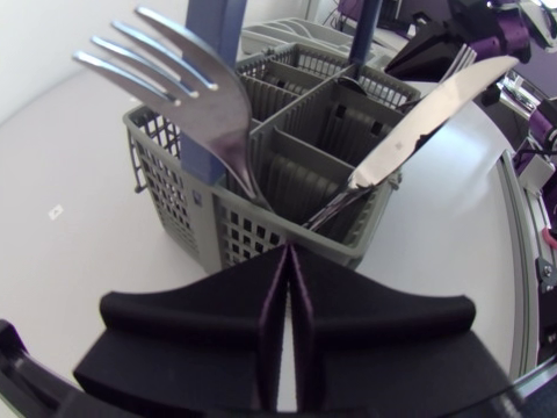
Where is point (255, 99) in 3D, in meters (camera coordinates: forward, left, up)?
(0.211, 0.020, 0.094)

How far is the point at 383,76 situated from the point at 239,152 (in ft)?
0.724

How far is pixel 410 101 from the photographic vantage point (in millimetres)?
218

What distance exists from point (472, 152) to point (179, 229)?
50.9 centimetres

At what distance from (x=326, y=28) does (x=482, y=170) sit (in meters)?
0.553

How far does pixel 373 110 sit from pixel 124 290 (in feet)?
0.856

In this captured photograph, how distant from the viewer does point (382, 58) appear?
0.566 m

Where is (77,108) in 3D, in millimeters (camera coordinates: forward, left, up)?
(326, 346, 161)

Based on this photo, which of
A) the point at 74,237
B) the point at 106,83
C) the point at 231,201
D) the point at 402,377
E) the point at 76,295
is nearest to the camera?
the point at 402,377

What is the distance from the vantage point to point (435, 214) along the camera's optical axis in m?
0.281

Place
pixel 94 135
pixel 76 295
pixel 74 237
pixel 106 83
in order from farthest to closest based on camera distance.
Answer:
pixel 106 83
pixel 94 135
pixel 74 237
pixel 76 295

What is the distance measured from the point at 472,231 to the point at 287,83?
0.948 feet

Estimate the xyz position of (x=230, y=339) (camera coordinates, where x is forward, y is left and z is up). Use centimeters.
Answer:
(4.0, 0.8, -2.2)

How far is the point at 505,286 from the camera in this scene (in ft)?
0.730

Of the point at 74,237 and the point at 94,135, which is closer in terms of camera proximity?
the point at 74,237

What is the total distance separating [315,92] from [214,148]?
0.404ft

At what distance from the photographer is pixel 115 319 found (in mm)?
42

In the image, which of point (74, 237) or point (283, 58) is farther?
point (283, 58)

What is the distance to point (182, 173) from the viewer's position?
0.400 ft

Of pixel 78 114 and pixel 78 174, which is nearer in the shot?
pixel 78 174

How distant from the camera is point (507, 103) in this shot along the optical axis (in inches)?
33.27

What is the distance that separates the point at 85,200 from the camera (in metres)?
0.227

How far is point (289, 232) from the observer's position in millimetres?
107
